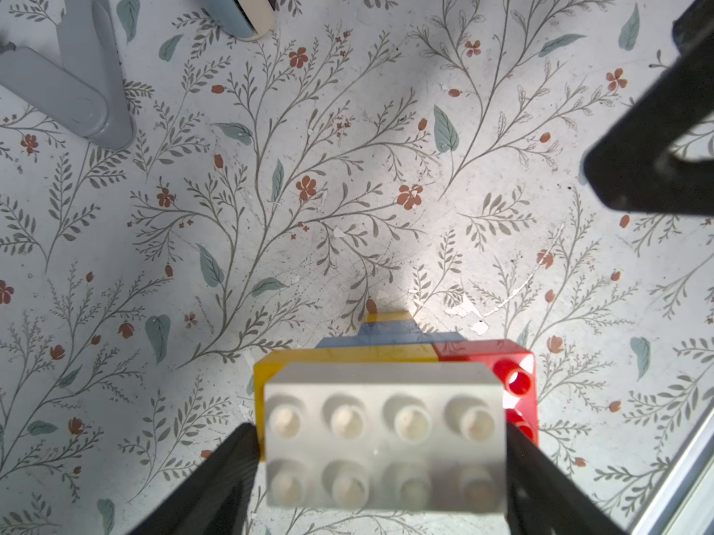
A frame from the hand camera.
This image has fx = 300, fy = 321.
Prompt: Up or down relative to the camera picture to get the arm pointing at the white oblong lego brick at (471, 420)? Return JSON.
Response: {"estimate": "up"}

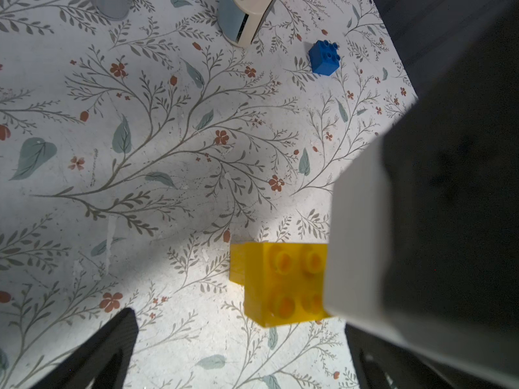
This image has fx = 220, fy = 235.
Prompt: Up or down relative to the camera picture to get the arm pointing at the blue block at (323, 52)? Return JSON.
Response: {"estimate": "up"}

